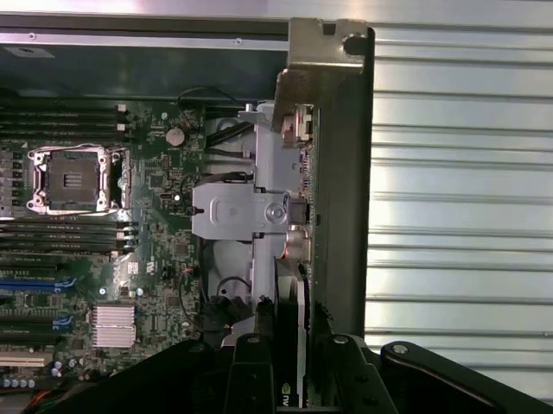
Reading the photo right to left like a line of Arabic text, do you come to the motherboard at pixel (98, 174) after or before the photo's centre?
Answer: after
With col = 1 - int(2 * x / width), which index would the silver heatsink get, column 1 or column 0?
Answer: column 1
